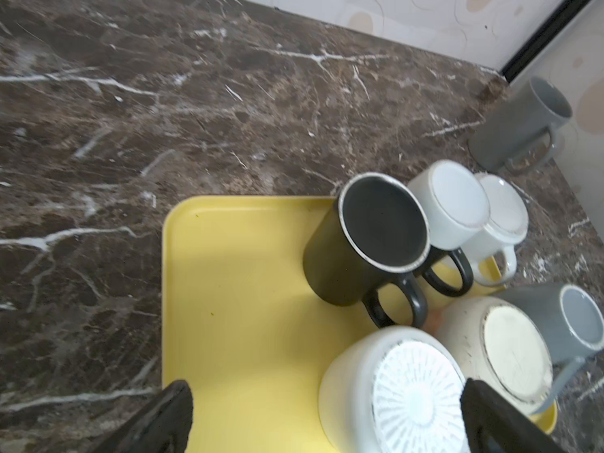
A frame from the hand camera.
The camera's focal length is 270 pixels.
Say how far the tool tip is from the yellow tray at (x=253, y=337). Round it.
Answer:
15 cm
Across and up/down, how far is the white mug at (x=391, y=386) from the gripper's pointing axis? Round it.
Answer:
right by 4 cm, down by 6 cm
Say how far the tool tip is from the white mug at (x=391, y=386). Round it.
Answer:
9 cm
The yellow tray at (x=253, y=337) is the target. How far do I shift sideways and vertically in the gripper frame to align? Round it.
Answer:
left by 6 cm, down by 8 cm
